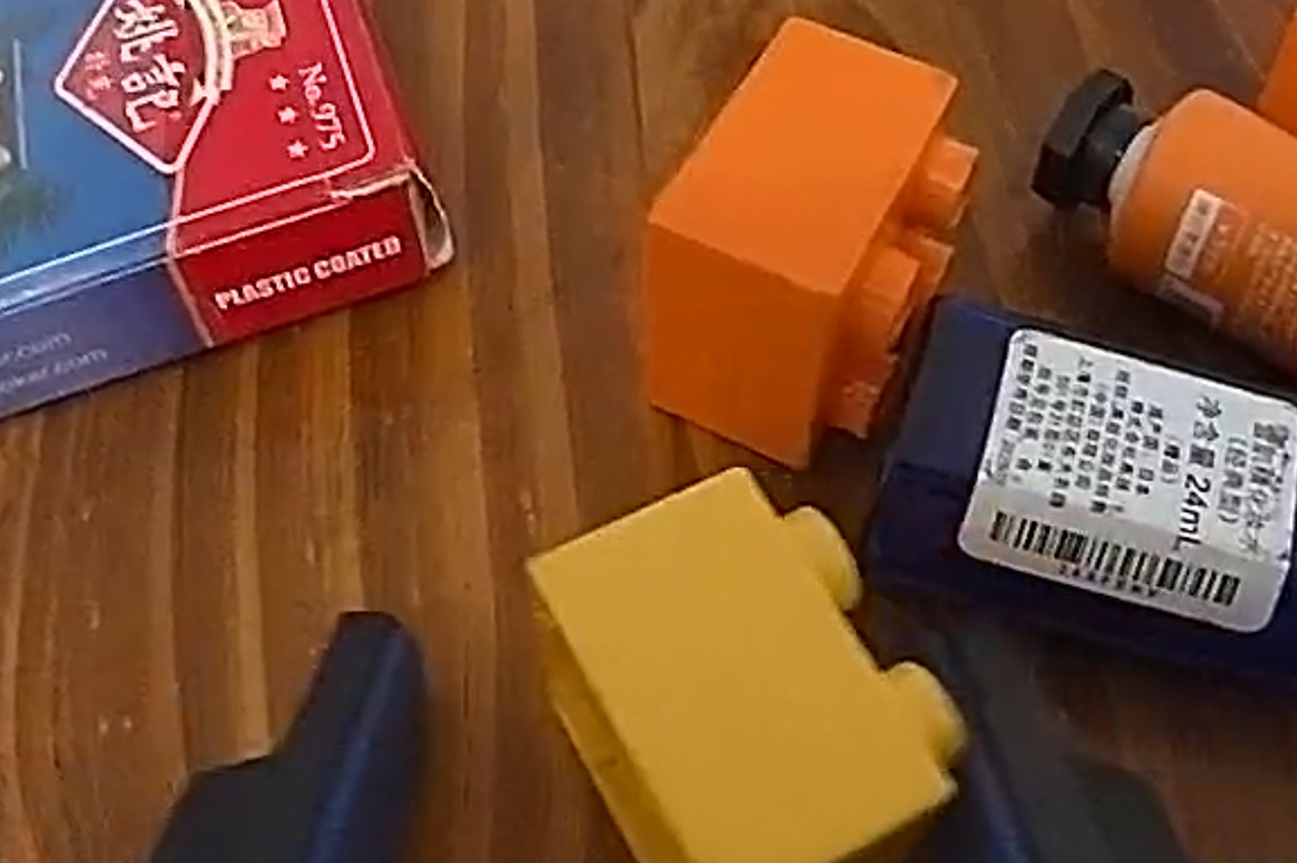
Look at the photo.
<question>The orange brick at column 794, row 250 or the yellow block: which one is nearer the camera?
(A) the yellow block
(B) the orange brick</question>
<answer>A</answer>
<question>Is the orange brick at column 794, row 250's width bigger than 6 cm?
(A) No
(B) Yes</question>
<answer>A</answer>
<question>Guess how far the orange tube is from the lens.
(A) 21.7 cm
(B) 13.6 cm
(C) 5.4 cm
(D) 8.5 cm</question>
<answer>B</answer>
<question>So how long's the orange brick at column 794, row 250?
(A) 2.1 cm
(B) 4.2 cm
(C) 8.3 cm
(D) 16.4 cm</question>
<answer>B</answer>
<question>Compute the norm of the vector from the orange brick at column 794, row 250 to the orange tube at column 1232, row 221.
(A) 10.4 cm
(B) 2.4 cm
(C) 5.0 cm
(D) 1.2 cm</question>
<answer>C</answer>
